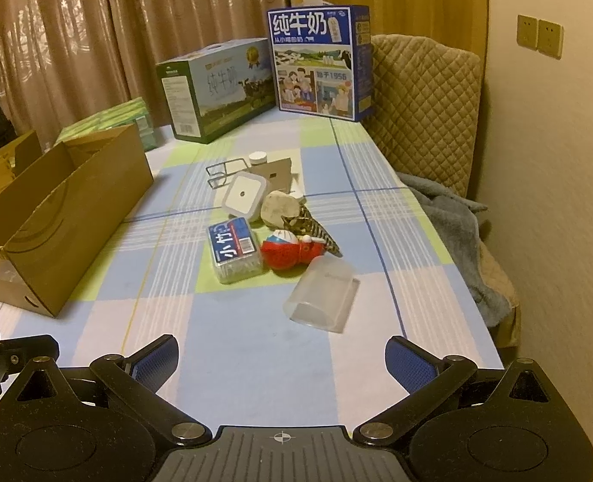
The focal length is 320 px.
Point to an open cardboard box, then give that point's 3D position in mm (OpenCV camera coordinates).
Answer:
[55, 226], at (-317, -24, 338)

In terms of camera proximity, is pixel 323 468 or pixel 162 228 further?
pixel 162 228

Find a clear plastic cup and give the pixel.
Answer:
[323, 293]

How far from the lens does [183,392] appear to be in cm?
26.3

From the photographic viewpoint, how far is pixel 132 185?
50.9cm

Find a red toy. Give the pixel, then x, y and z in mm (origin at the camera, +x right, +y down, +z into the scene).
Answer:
[286,249], at (-11, 9, 352)

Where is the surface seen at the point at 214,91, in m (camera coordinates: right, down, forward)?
(-0.178, -0.334, 0.646)

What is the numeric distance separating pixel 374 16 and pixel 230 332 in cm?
81.7

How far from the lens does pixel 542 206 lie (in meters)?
0.67

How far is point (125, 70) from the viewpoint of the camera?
1302 mm

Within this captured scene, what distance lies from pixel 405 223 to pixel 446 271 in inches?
3.89

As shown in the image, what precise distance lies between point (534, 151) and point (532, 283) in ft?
1.21

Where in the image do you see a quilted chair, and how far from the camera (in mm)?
(424, 105), 782 mm

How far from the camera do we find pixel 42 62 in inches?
45.89

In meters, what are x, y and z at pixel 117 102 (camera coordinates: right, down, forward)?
(-0.987, -0.793, 1.476)

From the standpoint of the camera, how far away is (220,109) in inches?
26.79

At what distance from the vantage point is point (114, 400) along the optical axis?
0.205 ft

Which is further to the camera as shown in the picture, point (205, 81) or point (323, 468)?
point (205, 81)

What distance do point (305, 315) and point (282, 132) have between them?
48.7 centimetres

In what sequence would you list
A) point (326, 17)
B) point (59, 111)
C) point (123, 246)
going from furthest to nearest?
point (59, 111)
point (326, 17)
point (123, 246)

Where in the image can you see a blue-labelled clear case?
[234, 249]

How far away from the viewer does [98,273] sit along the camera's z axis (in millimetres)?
398
